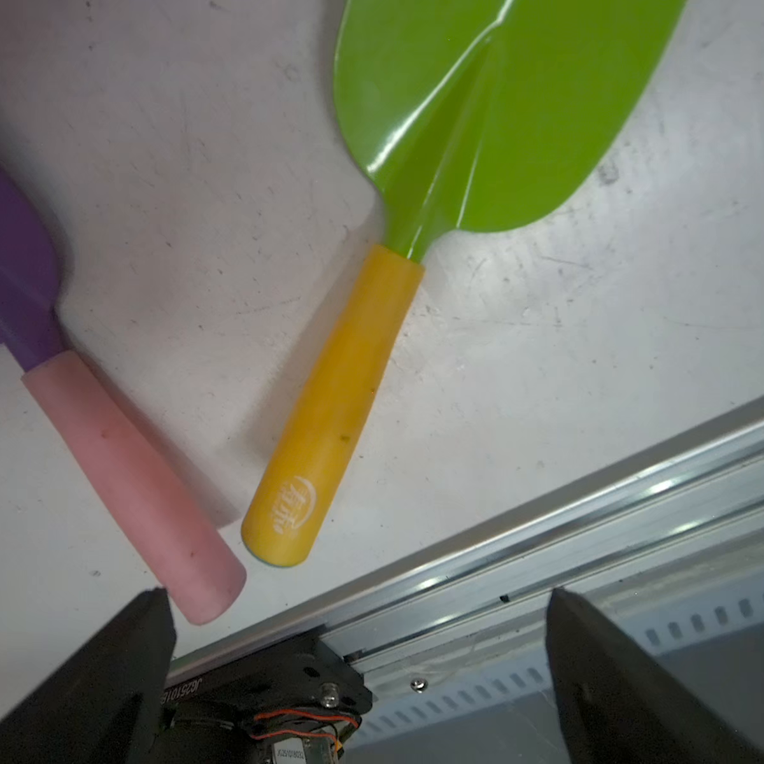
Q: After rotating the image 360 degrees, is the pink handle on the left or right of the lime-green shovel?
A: Left.
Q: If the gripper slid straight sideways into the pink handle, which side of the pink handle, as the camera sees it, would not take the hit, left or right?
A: Left.
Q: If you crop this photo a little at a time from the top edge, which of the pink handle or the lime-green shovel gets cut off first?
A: The lime-green shovel.
